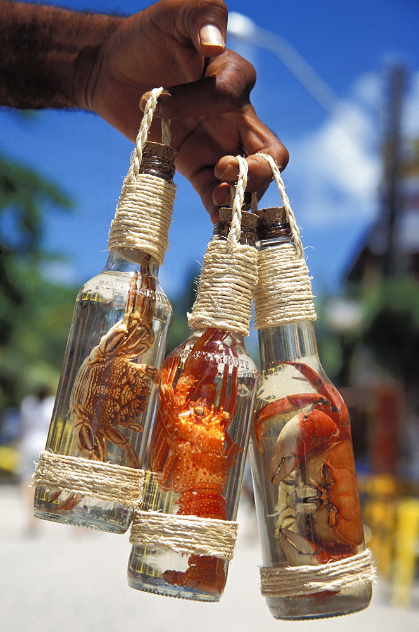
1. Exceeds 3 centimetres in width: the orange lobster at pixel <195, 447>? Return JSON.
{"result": true}
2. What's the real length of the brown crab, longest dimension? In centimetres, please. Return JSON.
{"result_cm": 11.9}
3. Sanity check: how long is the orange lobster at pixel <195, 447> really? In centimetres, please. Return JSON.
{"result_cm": 14.6}
